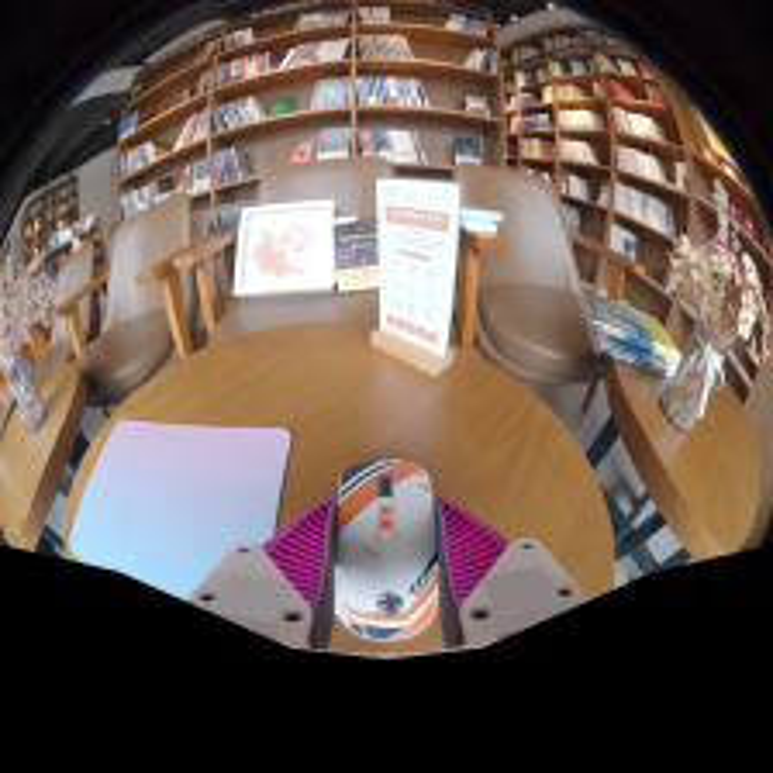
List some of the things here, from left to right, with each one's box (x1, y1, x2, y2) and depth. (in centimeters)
pink blue mouse pad: [69, 421, 290, 600], 20.2 cm
brown leather chair: [207, 155, 393, 345], 77.4 cm
white framed picture: [235, 200, 335, 297], 76.9 cm
stack of books: [317, 128, 352, 159], 123.9 cm
pink blue mouse pad: [335, 459, 438, 642], 12.2 cm
stack of books: [359, 128, 428, 162], 127.5 cm
brown leather chair: [456, 166, 607, 383], 71.6 cm
stack of books: [459, 207, 504, 235], 55.0 cm

